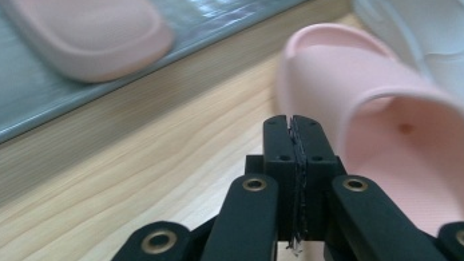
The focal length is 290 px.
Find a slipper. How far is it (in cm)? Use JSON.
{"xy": [94, 27], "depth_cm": 20.4}
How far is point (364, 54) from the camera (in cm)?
18.2
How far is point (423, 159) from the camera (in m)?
0.190
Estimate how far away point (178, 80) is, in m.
0.233
